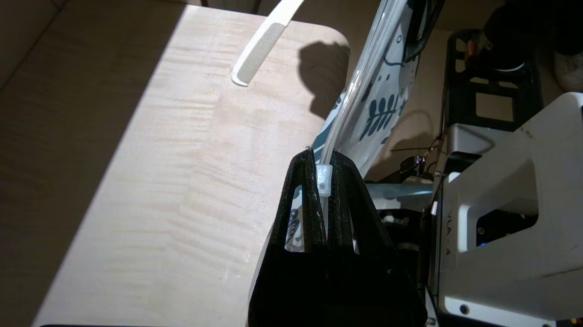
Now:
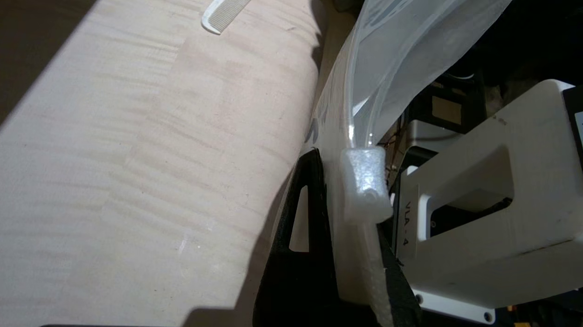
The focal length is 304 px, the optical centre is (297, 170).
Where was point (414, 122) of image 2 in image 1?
[455, 125]
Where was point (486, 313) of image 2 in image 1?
[545, 325]
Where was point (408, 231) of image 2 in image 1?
[450, 241]
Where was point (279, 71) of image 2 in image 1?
[300, 111]
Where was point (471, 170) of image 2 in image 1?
[504, 182]
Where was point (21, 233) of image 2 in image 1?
[115, 270]
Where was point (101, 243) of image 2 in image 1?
[167, 276]
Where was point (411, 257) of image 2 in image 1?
[452, 268]
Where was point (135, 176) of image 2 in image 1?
[187, 220]
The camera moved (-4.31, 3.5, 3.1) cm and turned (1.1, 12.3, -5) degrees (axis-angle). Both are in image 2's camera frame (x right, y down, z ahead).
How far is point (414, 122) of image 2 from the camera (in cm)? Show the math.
In image 1: (455, 125)
Lens distortion: small
Corrected for the turn = (455, 125) rotated by (-1.1, -12.3, 5) degrees = (382, 144)
Disparity in x = 382 − 414 = -32 px
Pixels from centre = 382 − 297 = 85 px
Depth = (focal length × move right − pixels from centre × move ahead) / disparity = (304 × (-4.31) − 85 × 3.1) / (-32) = (-1310.24 − 263.5) / (-32) = -1573.74 / (-32) = 49.2 cm
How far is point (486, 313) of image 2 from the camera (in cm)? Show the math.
In image 1: (545, 325)
Lens distortion: small
Corrected for the turn = (545, 325) rotated by (-1.1, -12.3, 5) degrees = (441, 328)
Disparity in x = 441 − 486 = -45 px
Pixels from centre = 441 − 297 = 144 px
Depth = (focal length × move right − pixels from centre × move ahead) / disparity = (304 × (-4.31) − 144 × 3.1) / (-45) = (-1310.24 − 446.4) / (-45) = -1756.64 / (-45) = 39.0 cm
